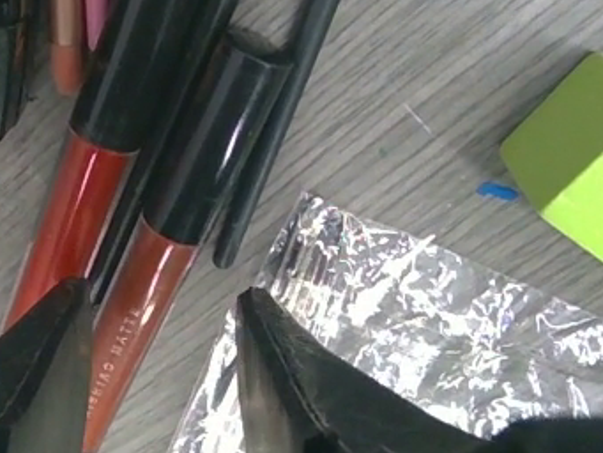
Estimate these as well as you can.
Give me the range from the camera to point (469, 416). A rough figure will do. 184 millimeters
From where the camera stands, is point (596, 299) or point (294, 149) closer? point (294, 149)
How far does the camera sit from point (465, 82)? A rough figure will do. 145 millimeters
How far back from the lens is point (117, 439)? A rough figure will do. 182 millimeters
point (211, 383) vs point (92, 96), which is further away point (211, 383)
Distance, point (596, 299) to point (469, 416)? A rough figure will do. 38 millimeters
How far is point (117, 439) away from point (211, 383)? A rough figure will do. 30 millimeters
